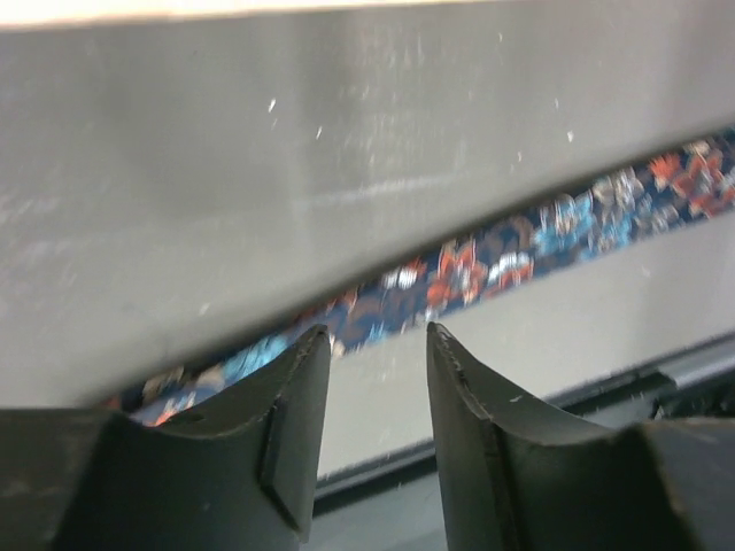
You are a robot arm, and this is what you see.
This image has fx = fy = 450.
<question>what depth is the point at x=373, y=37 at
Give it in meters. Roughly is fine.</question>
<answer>0.17 meters.</answer>
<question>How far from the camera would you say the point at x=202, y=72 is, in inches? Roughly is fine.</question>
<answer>6 inches.</answer>
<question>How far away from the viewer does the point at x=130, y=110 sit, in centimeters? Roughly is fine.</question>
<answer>15 centimeters.</answer>
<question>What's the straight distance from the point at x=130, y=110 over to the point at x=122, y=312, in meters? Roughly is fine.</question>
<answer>0.08 meters.</answer>
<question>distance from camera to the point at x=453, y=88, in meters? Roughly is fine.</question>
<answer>0.19 meters.</answer>
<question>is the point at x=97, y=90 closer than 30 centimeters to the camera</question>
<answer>Yes.</answer>
